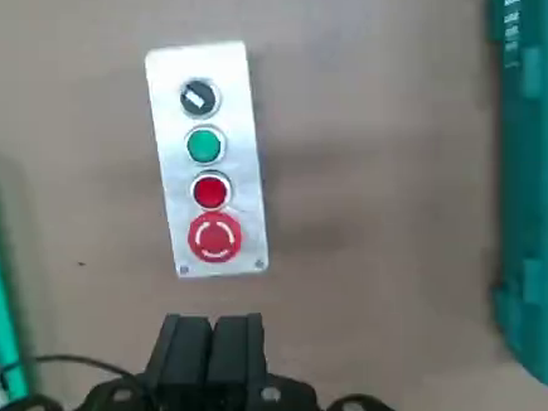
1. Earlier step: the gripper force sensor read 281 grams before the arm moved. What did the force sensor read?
281 grams
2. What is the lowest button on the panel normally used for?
It is normally used to stop a machine in an emergency.
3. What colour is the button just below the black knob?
The button just below the black knob is green.
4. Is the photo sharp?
No, the photo looks soft and slightly blurry.
5. Say whether point column 192, row 154 sits closer to the lens than point column 165, row 222 does. True or false?
true
6. From the camera, how far is the white button box seen at column 205, row 158? Roughly is fine. Spell it out.
thirty-four centimetres
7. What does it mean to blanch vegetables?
Boil briefly, then cool in ice water
8. Checking: how far is point column 132, row 319 from my camera right now? Roughly is fine. Spell it out.
forty-six centimetres
9. How much distance separates the camera from point column 398, row 233? Roughly is fine. Spell it out.
forty-four centimetres
